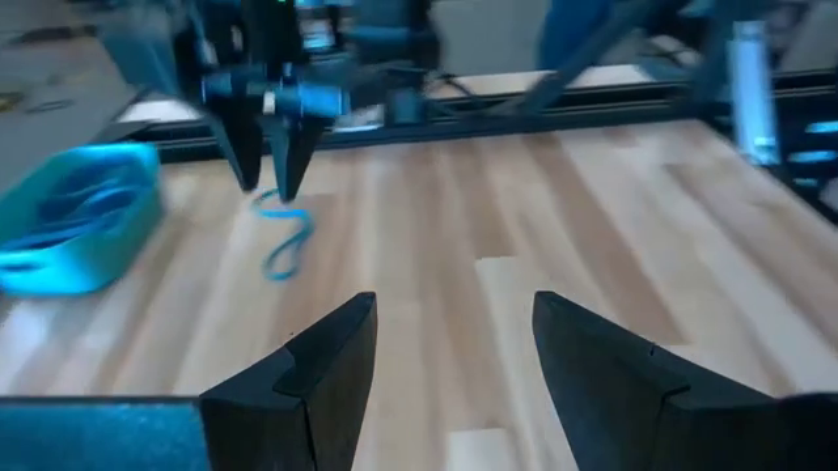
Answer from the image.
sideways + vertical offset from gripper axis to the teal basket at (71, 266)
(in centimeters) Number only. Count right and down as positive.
[-28.0, 7.4]

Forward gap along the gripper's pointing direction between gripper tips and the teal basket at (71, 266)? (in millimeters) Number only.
198

